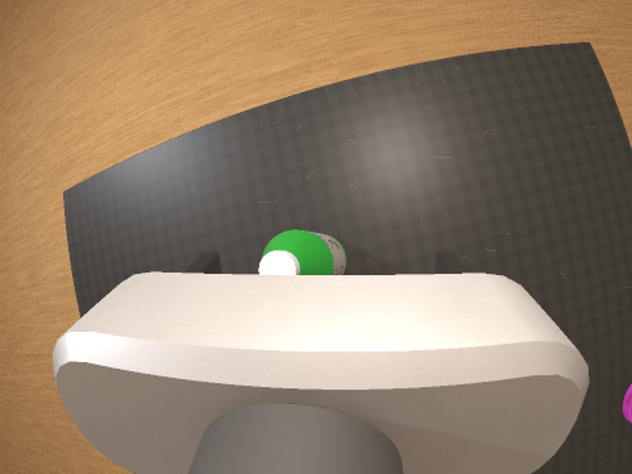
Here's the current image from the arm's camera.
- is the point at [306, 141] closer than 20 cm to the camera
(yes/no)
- No.
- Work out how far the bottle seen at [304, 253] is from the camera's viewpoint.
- 29.7 cm.
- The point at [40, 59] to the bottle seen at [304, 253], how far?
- 227.8 cm.
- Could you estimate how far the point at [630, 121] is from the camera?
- 86.4 cm.
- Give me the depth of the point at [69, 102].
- 136.8 cm.
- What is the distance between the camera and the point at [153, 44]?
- 126.3 cm.
